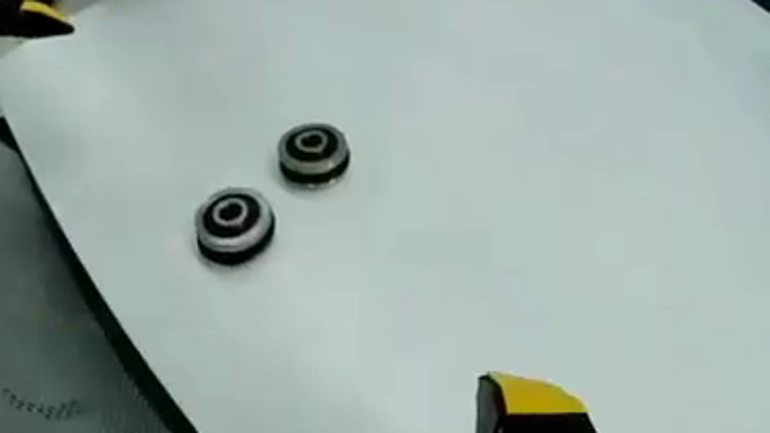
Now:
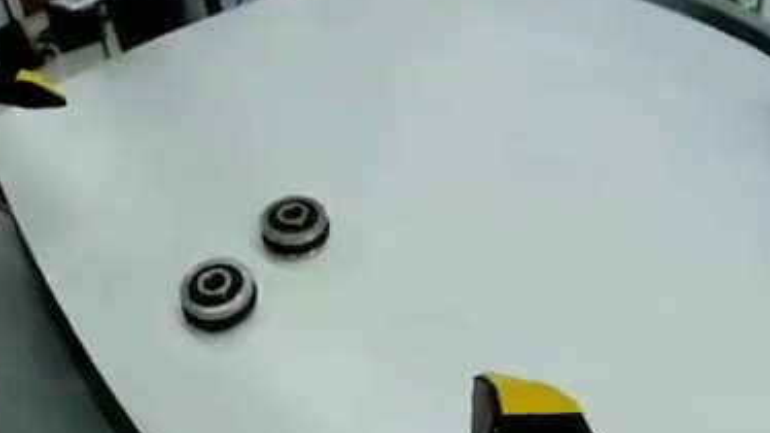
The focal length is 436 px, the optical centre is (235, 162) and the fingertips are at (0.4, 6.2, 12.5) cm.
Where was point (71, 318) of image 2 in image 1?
[82, 259]
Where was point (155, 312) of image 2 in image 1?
[169, 244]
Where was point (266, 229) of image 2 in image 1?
[284, 157]
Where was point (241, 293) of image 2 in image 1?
[259, 225]
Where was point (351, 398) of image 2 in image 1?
[371, 339]
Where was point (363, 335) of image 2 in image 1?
[384, 270]
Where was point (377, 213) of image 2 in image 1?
[393, 146]
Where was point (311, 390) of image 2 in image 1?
[331, 329]
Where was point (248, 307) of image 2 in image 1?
[265, 238]
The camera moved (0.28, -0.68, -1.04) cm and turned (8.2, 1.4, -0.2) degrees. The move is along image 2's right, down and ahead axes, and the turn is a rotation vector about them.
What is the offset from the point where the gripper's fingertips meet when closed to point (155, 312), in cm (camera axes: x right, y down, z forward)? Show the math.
In image 1: (169, 244)
Lens distortion: small
Without the rotation = (169, 244) rotated by (-8.2, -1.4, 0.2) degrees = (155, 311)
Shift in y = 311 − 312 = -1 px, too small to triangulate
Depth ≈ 24.7 cm
Right of the camera ≈ -4.8 cm
Down from the camera ≈ 8.9 cm
Offset = (right, down, depth) − fingertips = (-4.8, 8.9, 24.7) − (0.4, 6.2, 12.5) = (-5.2, 2.7, 12.2) cm
Is that point where the fingertips would close? no
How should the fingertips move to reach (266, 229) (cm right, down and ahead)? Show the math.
In image 1: (284, 157)
Lens distortion: small
Without the rotation = (284, 157) rotated by (-8.2, -1.4, 0.2) degrees = (274, 220)
Shift in y = 220 − 229 = -9 px, too small to triangulate
Depth ≈ 26.7 cm
Right of the camera = (x − centre x) × depth / focal length = (266 − 235) × 26.7 / 436 = 1.9 cm
Down from the camera = (y − centre y) × depth / focal length = (229 − 162) × 26.7 / 436 = 4.1 cm
Offset = (right, down, depth) − fingertips = (1.9, 4.1, 26.7) − (0.4, 6.2, 12.5) = (1.5, -2.1, 14.2) cm
Is that point where the fingertips would close? no
